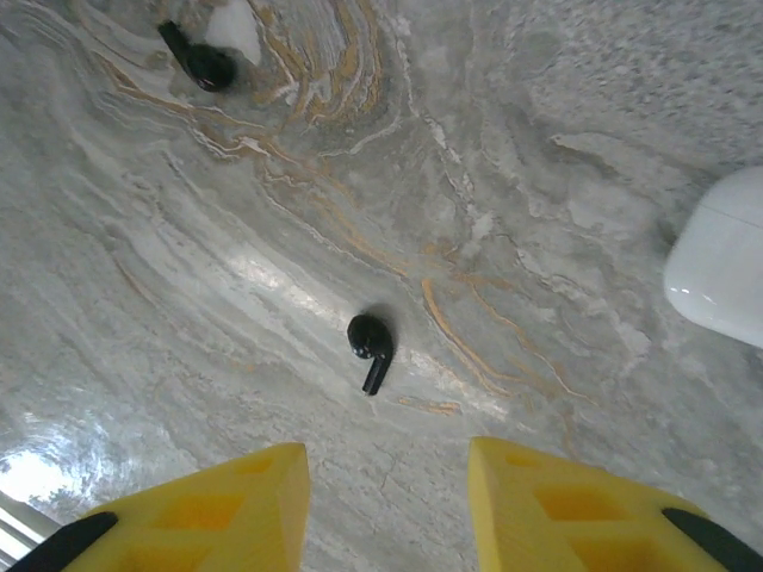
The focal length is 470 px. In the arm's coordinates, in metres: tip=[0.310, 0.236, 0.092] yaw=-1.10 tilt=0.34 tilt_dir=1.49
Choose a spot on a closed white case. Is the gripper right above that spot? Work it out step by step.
Closed white case: at (721, 256)
Spot straight below the gripper: (448, 329)
Offset right in the image ≈ 0.073 m
Offset up in the image ≈ 0.033 m
Image right, in the arm's axes = (cos(yaw), sin(yaw)) = (cos(-1.10), sin(-1.10)) = (0.454, -0.891)
Image up, in the arm's axes = (-sin(yaw), cos(yaw)) = (0.891, 0.454)
Move = offset right × image right + offset up × image up = 0.073 × (0.454, -0.891) + 0.033 × (0.891, 0.454) = (0.063, -0.050) m
New position = tip + move = (0.310, 0.236) + (0.063, -0.050) = (0.373, 0.186) m
Distance to move = √(0.063² + (-0.050)²) = 0.080 m
Lined up (within 0.02 m)? 0.080 ≥ 0.02, so no
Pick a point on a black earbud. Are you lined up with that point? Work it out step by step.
Black earbud: at (370, 348)
Spot straight below the gripper: (448, 329)
Offset right in the image ≈ -0.026 m
Offset up in the image ≈ -0.007 m
Image right, in the arm's axes = (cos(yaw), sin(yaw)) = (cos(-1.10), sin(-1.10)) = (0.454, -0.891)
Image up, in the arm's axes = (-sin(yaw), cos(yaw)) = (0.891, 0.454)
Move = offset right × image right + offset up × image up = -0.026 × (0.454, -0.891) + (-0.007) × (0.891, 0.454) = (-0.018, 0.020) m
New position = tip + move = (0.310, 0.236) + (-0.018, 0.020) = (0.292, 0.256) m
Distance to move = √((-0.018)² + 0.020²) = 0.027 m
Lined up (within 0.02 m)? 0.027 ≥ 0.02, so no
